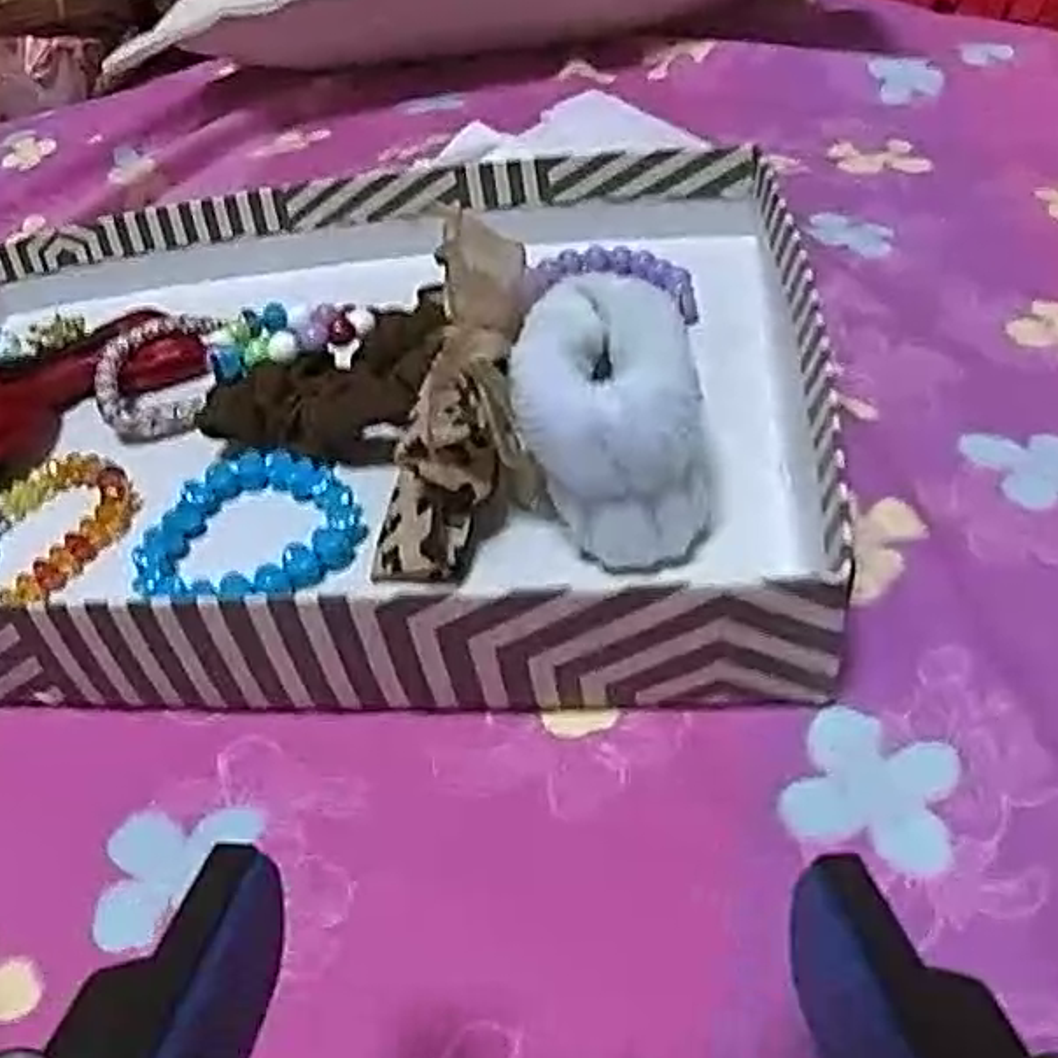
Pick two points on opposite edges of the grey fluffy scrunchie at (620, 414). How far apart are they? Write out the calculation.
Actual span ≈ 4.2 cm
Opposite edges: (515, 435), (704, 411)
Apparent span = √((704 - 515)² + (435 - 411)²) = 191 px
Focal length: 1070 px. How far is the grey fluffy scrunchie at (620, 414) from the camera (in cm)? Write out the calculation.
Depth = focal length · actual span / apparent span = 1070 · 4.2 / 191 = 23.5 cm
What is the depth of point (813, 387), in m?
0.26
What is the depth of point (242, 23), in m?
0.50
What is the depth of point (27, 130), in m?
0.70
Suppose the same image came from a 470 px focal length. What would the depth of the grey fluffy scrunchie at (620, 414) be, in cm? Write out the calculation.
Depth = focal length · actual span / apparent span = 470 · 4.2 / 191 = 10.3 cm
